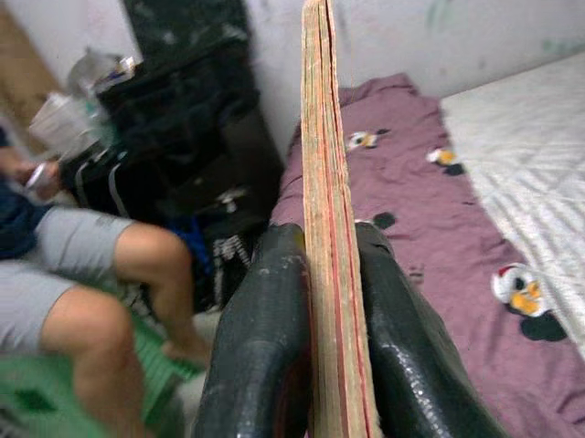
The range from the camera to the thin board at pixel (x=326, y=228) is 80 mm.
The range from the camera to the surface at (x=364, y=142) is 1137 mm.
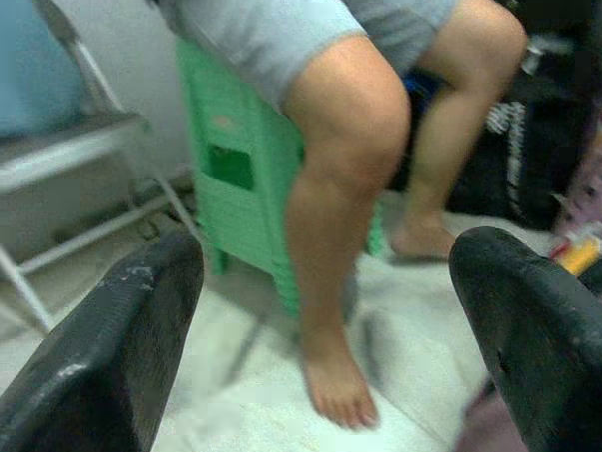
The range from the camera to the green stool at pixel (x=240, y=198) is 861 mm.
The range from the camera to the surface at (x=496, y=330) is 82 mm.
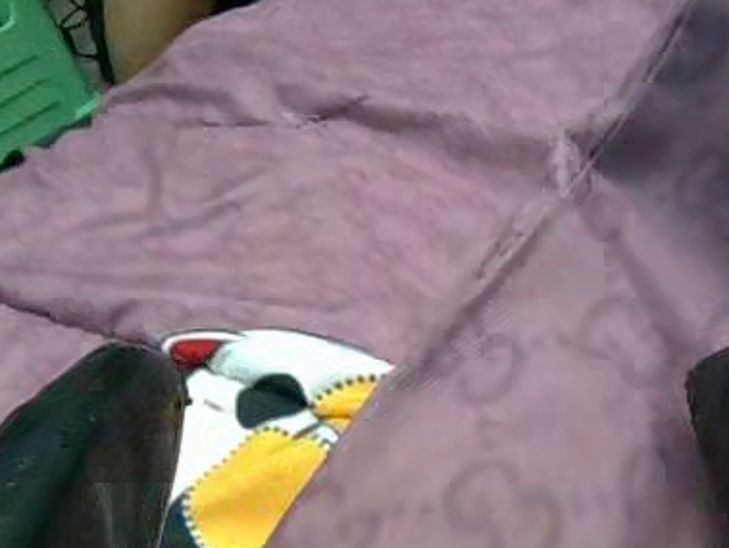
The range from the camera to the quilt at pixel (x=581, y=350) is 111 mm.
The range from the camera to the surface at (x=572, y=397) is 105 mm.
